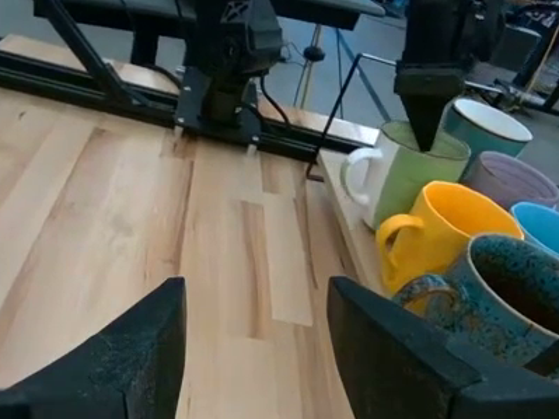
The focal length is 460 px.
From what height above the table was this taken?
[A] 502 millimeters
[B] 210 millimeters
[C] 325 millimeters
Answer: [C]
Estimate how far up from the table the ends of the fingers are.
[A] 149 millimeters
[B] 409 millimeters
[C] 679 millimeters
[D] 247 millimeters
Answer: [D]
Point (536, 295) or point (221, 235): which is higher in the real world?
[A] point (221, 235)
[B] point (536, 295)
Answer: [B]
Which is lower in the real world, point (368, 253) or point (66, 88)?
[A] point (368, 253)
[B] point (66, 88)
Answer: [B]
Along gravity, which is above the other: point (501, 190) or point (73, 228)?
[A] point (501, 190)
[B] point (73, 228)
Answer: [A]
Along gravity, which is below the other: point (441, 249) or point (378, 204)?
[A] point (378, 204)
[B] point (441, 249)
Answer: [A]
